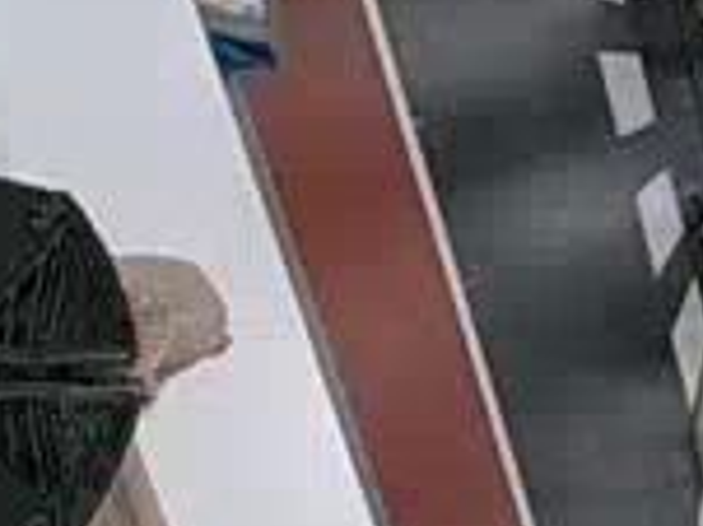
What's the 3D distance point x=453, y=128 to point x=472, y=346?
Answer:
0.80 metres
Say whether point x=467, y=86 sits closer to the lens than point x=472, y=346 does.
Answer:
Nope
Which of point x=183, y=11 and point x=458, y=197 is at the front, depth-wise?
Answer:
Point x=183, y=11
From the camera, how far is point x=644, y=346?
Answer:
5.54 metres
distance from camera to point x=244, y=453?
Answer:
0.43 metres
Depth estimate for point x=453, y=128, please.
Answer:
3.48 metres
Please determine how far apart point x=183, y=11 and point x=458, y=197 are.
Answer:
2.95 metres
